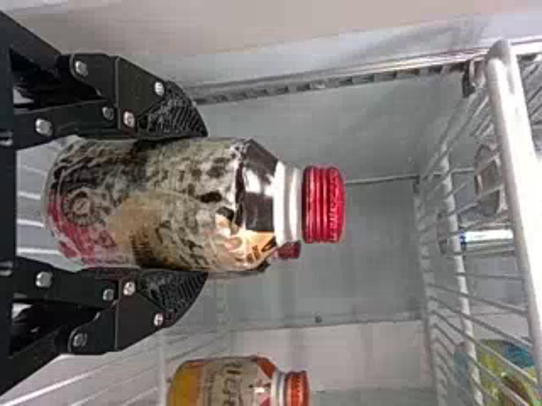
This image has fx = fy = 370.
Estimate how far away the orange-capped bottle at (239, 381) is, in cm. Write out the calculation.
Physical size ~ 12.9 cm
Opposite edges: (171, 381), (307, 381)
Size in the image = 307 - 171 = 136 px
Depth = focal length * physical size / size in the image = 370 * 12.9 / 136 = 35.1 cm
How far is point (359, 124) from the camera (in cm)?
31.2
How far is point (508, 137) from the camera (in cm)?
17.1
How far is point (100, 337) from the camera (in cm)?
11.9
